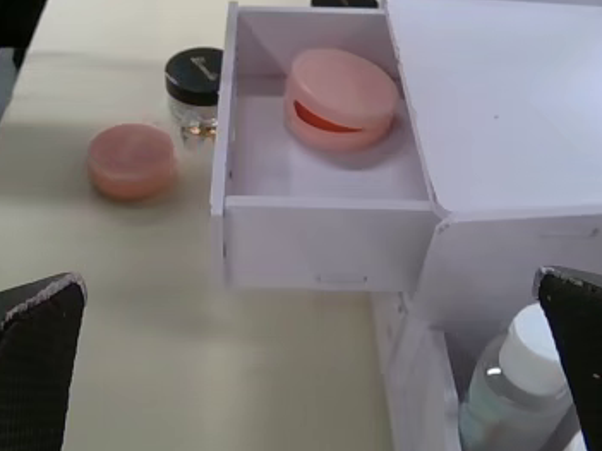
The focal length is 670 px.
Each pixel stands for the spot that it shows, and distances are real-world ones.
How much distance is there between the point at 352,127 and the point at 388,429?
0.456ft

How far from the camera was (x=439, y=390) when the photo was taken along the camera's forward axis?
25.7cm

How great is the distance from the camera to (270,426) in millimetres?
305

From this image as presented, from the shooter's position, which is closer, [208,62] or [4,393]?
[4,393]

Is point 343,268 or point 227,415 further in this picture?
point 227,415

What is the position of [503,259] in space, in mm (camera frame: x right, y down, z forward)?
(74, 13, 254)

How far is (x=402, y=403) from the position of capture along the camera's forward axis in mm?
305

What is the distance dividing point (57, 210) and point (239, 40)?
14.8 cm

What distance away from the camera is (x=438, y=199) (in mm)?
242

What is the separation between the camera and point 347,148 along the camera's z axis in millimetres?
319

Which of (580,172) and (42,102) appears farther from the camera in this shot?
(42,102)

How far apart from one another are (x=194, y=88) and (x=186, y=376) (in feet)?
0.658

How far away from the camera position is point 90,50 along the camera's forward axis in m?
0.502

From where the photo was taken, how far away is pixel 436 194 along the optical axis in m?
0.244

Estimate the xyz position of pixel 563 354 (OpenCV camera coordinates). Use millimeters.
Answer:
(38, 19, 100)

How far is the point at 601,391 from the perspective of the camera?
0.089 meters

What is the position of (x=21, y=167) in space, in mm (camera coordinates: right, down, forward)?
(-175, -37, 410)

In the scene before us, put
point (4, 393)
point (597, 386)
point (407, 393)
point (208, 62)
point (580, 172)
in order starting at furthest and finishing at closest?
1. point (208, 62)
2. point (407, 393)
3. point (580, 172)
4. point (597, 386)
5. point (4, 393)

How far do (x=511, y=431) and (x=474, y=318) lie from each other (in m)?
0.056

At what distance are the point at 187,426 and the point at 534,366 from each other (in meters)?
0.160

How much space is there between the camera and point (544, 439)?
0.229 meters

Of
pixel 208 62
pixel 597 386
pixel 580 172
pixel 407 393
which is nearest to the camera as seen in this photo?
pixel 597 386

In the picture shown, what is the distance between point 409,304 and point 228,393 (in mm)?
98
